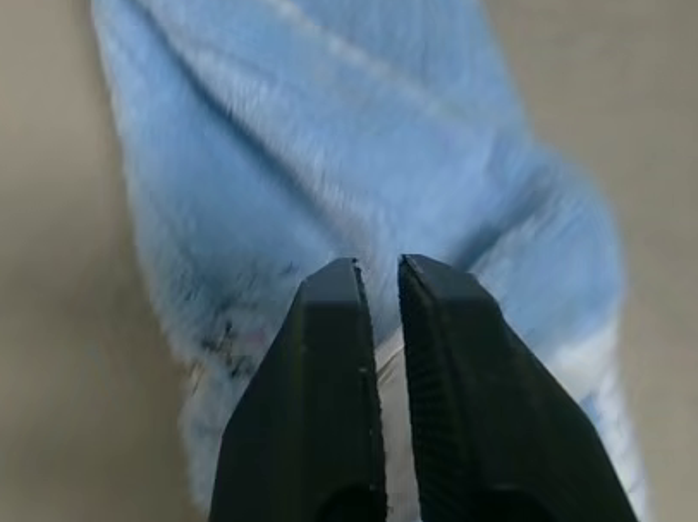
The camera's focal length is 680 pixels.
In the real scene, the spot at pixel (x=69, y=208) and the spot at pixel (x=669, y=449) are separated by 14cm, point to point.
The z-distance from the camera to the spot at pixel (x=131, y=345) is 14cm.
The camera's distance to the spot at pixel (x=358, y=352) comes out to 7cm.
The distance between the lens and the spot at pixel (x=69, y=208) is 15cm.
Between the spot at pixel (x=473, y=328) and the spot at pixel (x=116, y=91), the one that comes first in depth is the spot at pixel (x=473, y=328).
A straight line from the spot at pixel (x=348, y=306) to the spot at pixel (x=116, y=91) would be 11cm long.
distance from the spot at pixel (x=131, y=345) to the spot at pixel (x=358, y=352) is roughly 8cm
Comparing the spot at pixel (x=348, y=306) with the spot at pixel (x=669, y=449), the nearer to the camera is the spot at pixel (x=348, y=306).
